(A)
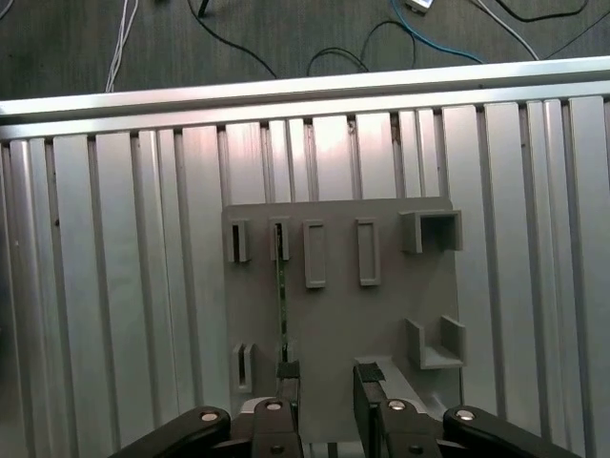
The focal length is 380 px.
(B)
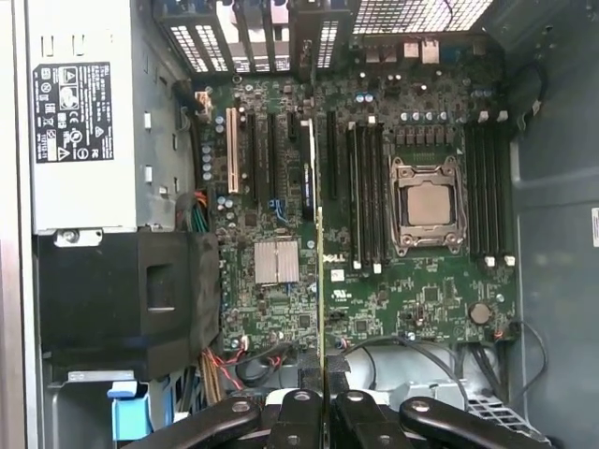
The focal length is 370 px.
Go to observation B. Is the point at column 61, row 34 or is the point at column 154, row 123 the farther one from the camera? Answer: The point at column 154, row 123
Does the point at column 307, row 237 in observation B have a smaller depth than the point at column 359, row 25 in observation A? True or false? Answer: True
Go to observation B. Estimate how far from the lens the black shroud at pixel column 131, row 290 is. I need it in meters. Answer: Approx. 0.235 meters
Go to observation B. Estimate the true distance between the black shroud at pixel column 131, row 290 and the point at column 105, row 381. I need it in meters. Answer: Approx. 0.068 meters
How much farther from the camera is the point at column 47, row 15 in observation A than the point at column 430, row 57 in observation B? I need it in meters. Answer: 0.822 meters
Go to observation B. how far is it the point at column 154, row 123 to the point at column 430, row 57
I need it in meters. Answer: Approx. 0.264 meters
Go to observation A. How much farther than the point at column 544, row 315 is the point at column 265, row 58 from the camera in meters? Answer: Approx. 0.832 meters
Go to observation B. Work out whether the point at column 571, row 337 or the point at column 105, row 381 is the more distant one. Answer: The point at column 571, row 337
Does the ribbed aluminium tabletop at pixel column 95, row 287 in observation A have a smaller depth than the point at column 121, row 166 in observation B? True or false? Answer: False
